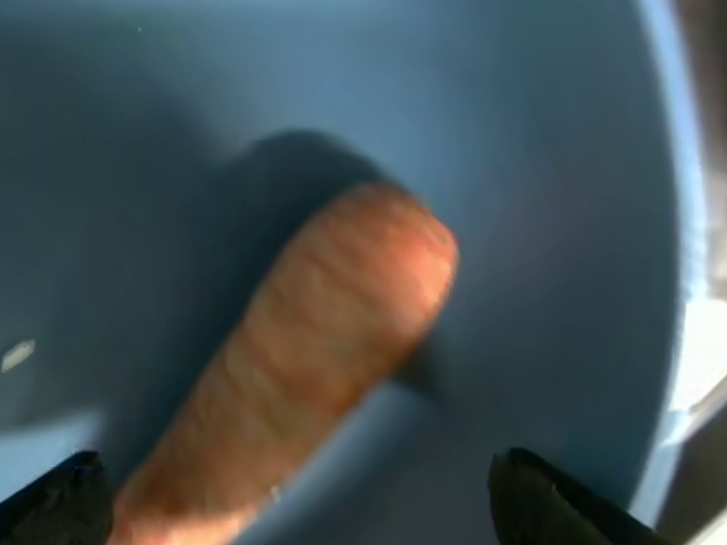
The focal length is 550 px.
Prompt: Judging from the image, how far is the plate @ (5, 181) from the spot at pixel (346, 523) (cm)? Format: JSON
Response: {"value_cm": 9.3}

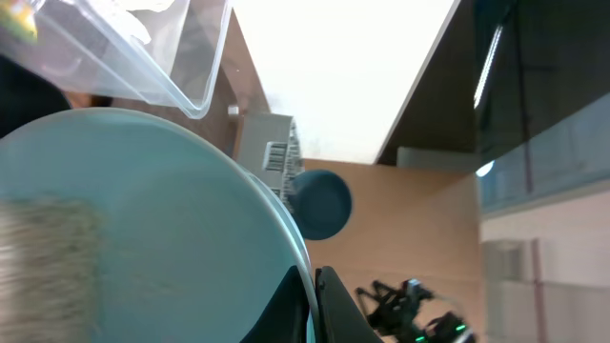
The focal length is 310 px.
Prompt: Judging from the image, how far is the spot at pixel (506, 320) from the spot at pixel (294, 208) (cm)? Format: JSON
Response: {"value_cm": 283.6}

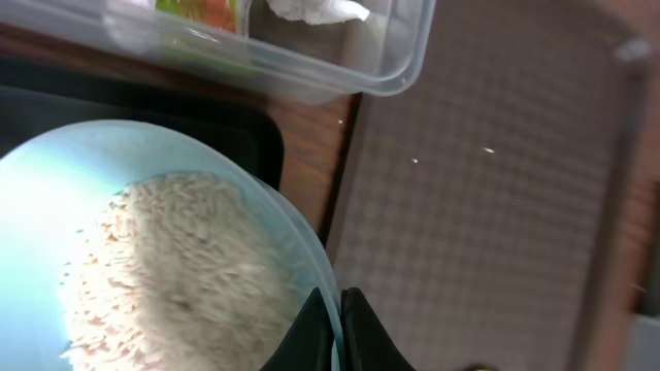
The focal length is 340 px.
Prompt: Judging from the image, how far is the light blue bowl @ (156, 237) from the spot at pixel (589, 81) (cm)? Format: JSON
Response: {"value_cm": 39.7}

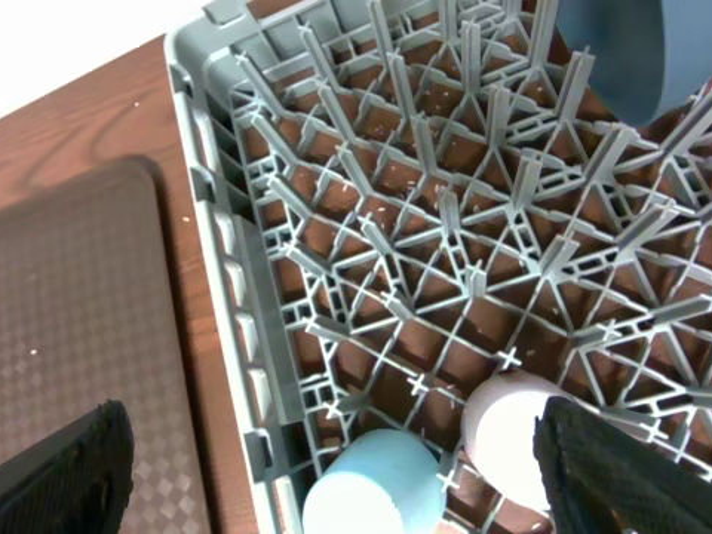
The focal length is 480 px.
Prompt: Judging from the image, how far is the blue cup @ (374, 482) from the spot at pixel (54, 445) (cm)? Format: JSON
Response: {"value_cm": 22.4}

